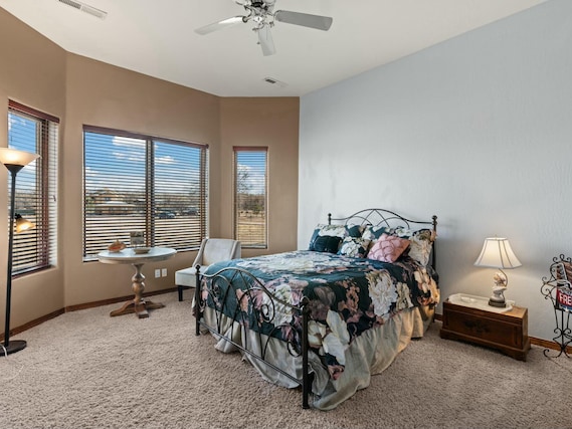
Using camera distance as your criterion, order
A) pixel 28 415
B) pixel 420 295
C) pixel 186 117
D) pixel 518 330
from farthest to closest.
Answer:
pixel 186 117
pixel 420 295
pixel 518 330
pixel 28 415

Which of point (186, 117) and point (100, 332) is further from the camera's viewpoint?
point (186, 117)

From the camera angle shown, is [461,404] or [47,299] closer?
[461,404]

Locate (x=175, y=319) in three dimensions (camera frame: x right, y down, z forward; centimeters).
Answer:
(-133, 127, 391)

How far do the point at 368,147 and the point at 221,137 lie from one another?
256cm

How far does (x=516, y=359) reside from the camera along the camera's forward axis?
2855mm

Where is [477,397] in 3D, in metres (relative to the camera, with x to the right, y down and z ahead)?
(1.36, 1.31, 2.31)

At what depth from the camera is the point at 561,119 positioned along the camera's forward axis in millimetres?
3005

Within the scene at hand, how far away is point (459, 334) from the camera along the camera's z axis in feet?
10.5

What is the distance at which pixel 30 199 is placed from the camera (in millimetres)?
3793

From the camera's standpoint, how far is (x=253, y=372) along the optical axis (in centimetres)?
269

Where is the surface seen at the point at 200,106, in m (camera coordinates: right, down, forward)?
(-1.42, -1.79, 5.42)

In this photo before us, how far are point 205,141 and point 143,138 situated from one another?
1010 mm

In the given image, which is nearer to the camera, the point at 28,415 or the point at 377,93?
the point at 28,415

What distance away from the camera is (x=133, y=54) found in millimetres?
4133

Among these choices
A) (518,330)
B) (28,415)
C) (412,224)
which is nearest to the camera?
(28,415)

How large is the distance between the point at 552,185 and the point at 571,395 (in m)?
1.80

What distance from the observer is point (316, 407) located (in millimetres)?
2200

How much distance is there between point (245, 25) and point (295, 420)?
3640mm

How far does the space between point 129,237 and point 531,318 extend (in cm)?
496

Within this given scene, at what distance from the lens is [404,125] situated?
4.22m

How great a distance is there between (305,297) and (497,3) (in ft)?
10.9

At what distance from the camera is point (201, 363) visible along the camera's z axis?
284 cm
